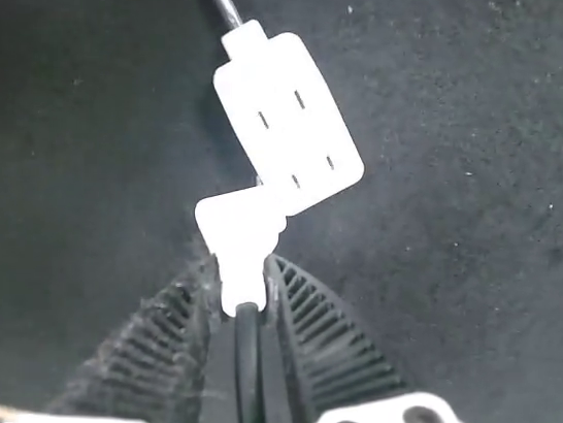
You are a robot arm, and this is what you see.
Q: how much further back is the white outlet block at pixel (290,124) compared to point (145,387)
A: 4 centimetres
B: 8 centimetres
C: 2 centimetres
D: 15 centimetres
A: A
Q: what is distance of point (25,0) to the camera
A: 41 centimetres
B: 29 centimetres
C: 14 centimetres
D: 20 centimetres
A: C
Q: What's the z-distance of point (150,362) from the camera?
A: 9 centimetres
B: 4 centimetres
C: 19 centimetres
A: A
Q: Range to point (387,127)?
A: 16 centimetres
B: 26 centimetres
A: A
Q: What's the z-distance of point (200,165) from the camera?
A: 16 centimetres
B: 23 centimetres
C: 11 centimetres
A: A
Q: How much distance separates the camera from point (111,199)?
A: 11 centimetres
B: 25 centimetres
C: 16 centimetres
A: C
